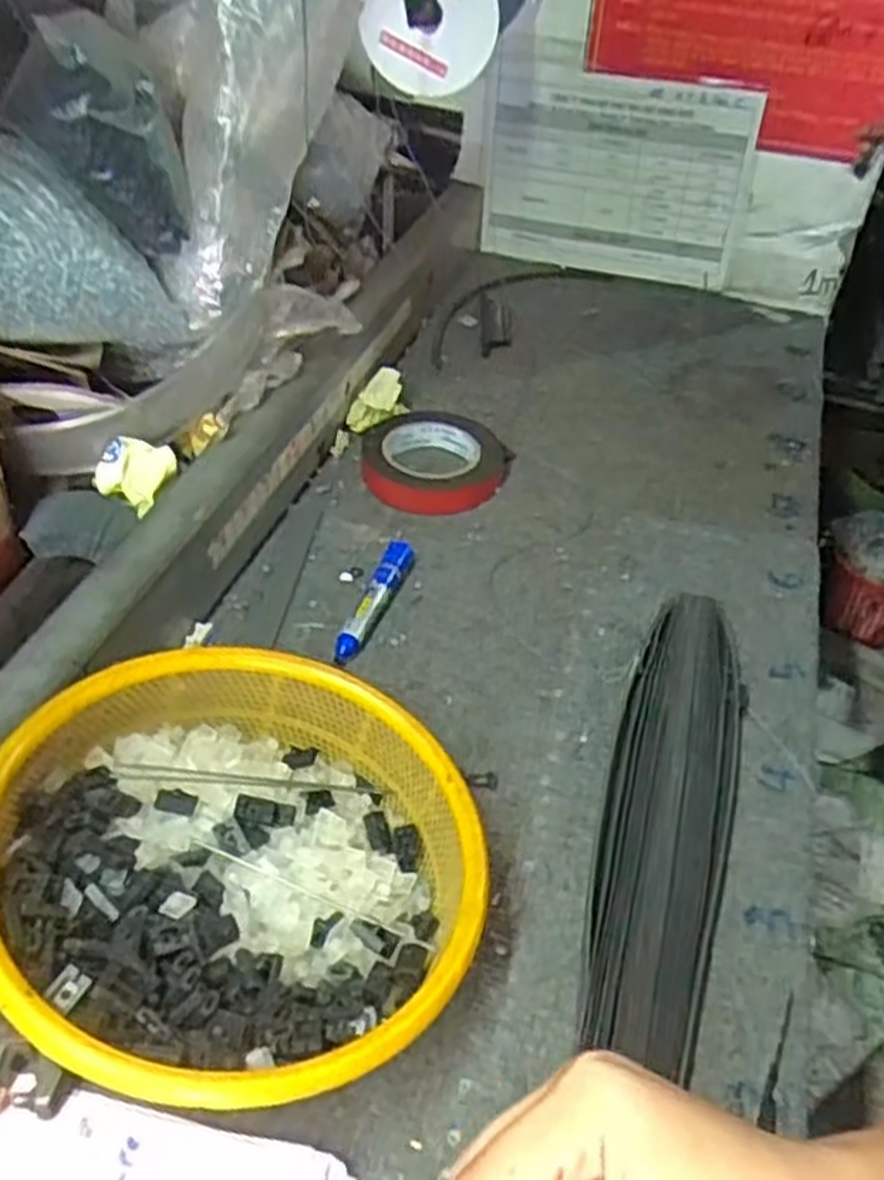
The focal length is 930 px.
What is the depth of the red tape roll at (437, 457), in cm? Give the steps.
Edge pixels: (360, 463), (511, 463)
Real size across the line of sight ≈ 12.7 cm
Apparent size = 511 − 360 = 151 px
Depth = focal length × real size ÷ apparent size = 930 × 12.7 ÷ 151 = 78.2 cm
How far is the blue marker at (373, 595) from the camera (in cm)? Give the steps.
Edge pixels: (407, 542), (340, 665)
Real size across the line of sight ≈ 10.1 cm
Apparent size = √((407 − 340)² + (665 − 542)²) = 140 px
Depth = focal length × real size ÷ apparent size = 930 × 10.1 ÷ 140 = 67.1 cm
